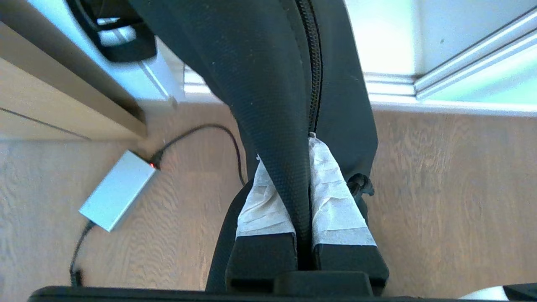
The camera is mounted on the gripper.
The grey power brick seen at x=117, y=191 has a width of 11 centimeters.
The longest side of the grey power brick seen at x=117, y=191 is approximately 22 centimeters.
